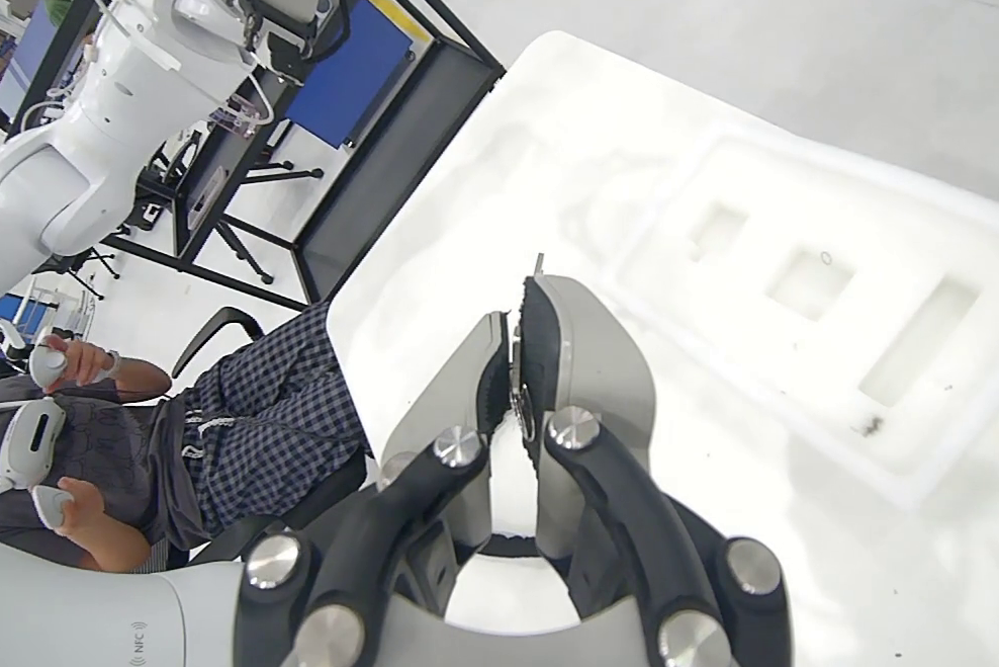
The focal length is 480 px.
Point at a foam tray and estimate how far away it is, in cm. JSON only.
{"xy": [923, 324], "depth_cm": 31.8}
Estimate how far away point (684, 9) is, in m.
1.384
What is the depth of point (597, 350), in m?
0.100
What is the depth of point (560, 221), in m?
0.578
